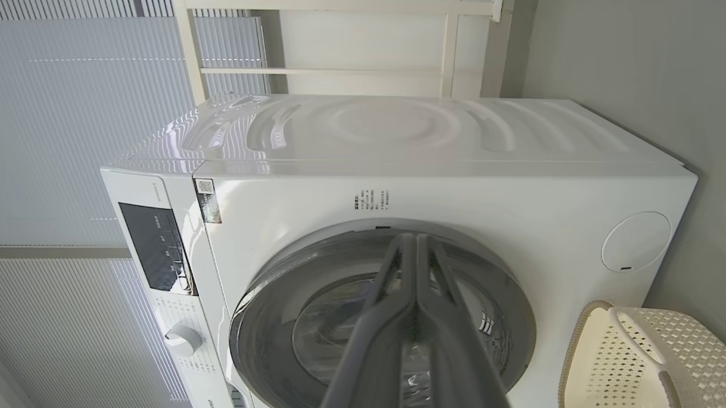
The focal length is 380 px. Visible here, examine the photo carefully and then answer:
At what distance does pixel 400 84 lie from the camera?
3.844ft

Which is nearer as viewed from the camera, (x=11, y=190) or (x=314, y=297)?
(x=314, y=297)

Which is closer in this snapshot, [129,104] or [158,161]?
[158,161]

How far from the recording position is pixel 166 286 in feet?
1.920

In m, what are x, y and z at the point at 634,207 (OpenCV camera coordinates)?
(0.359, 0.006, 0.469)

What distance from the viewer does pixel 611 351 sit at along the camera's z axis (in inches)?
22.93

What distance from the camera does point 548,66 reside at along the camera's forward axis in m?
0.945

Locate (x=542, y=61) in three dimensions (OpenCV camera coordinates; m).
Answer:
(0.495, -0.394, 0.987)

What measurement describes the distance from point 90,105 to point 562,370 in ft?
4.998

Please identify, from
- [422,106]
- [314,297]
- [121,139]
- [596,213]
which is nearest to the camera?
[596,213]

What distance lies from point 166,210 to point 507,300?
0.458 m

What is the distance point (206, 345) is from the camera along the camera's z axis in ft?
2.103

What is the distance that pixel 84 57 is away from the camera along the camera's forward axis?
122.5cm

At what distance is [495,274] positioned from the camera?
479 mm

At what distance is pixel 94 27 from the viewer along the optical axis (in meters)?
1.180

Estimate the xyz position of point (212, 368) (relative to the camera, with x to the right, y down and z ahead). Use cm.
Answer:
(-24.6, 27.0, 66.7)

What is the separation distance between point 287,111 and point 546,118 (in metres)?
0.457

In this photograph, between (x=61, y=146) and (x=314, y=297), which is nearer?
(x=314, y=297)

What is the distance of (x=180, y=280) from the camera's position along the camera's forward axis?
57.2 cm

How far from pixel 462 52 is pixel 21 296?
6.770ft

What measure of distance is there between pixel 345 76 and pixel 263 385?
878 mm

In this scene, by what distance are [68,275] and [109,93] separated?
85.8 cm

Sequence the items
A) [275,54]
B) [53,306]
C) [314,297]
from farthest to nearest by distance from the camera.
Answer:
[53,306] > [275,54] > [314,297]
